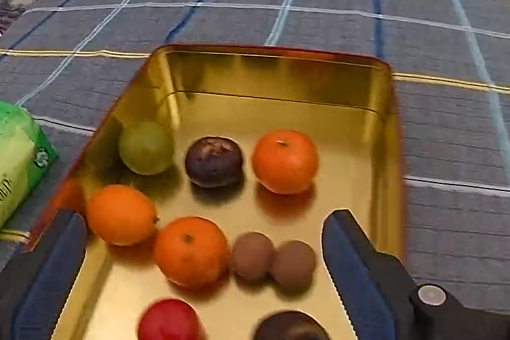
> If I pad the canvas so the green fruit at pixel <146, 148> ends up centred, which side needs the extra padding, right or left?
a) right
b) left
b)
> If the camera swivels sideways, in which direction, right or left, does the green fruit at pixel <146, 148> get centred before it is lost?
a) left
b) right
a)
